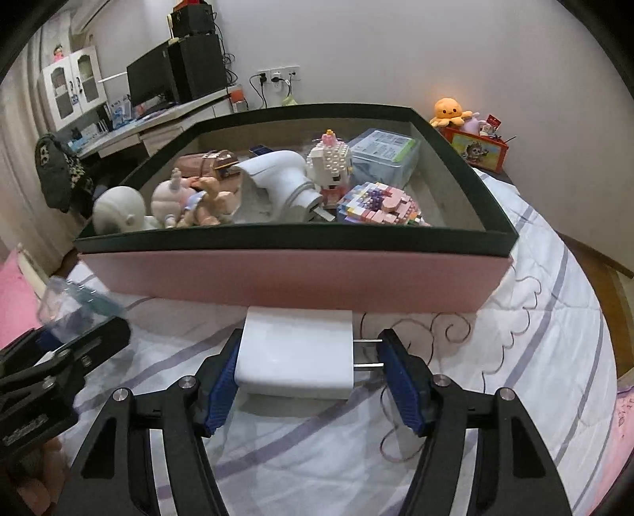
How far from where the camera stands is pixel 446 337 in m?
0.115

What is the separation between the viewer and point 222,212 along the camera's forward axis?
171 millimetres

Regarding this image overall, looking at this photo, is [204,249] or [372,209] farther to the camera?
[372,209]

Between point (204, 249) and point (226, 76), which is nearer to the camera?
point (204, 249)

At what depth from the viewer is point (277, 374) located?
91 millimetres

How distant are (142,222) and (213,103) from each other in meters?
1.206

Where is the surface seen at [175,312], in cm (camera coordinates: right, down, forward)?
(-8.7, 2.6, 13.8)

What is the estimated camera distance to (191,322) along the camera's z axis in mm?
133

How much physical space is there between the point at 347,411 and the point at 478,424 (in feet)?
0.193

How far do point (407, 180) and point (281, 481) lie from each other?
0.770ft

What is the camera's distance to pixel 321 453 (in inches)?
3.37

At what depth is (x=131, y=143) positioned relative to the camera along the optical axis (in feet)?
2.915

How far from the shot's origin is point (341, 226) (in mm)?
89

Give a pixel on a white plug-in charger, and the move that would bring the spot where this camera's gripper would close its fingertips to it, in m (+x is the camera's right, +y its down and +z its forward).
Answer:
[295,353], offset (-0.008, -0.003, -0.032)

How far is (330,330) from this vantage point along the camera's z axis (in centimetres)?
10.3

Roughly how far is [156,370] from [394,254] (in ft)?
0.459

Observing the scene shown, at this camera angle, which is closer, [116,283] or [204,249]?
[204,249]

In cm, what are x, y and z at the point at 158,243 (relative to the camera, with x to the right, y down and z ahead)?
(-7.7, -1.5, 10.5)
